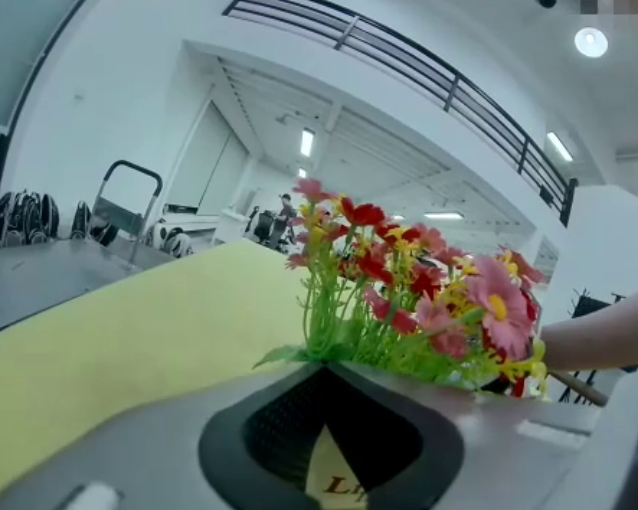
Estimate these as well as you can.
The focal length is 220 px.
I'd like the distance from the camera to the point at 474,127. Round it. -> Approximately 8ft
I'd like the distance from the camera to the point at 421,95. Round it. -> Approximately 7ft
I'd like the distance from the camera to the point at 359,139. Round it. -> Approximately 11ft
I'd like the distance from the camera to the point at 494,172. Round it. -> Approximately 7ft
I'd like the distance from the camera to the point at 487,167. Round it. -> Approximately 7ft
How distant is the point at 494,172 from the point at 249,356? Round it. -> Approximately 11ft
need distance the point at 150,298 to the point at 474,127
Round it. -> Approximately 12ft
